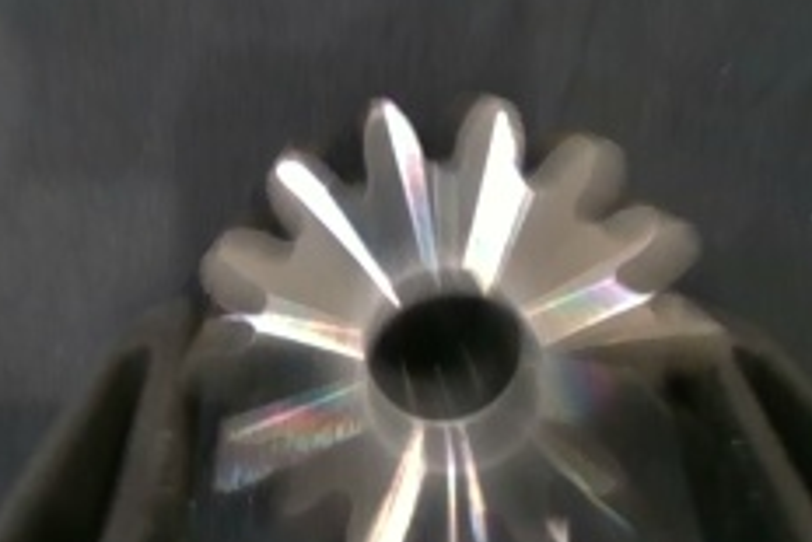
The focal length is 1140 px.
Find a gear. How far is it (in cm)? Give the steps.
Pixel: (456, 281)
Endpoints: (223, 240), (597, 438)
Size in pixels = √((597 - 223)² + (438 - 240)²) = 423 px
Real size ≈ 4.0 cm
Depth = focal length × real size / size in pixels = 1140 × 4.0 / 423 = 10.8 cm
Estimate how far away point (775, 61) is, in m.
0.13
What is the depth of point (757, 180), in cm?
13.9
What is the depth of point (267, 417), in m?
0.11
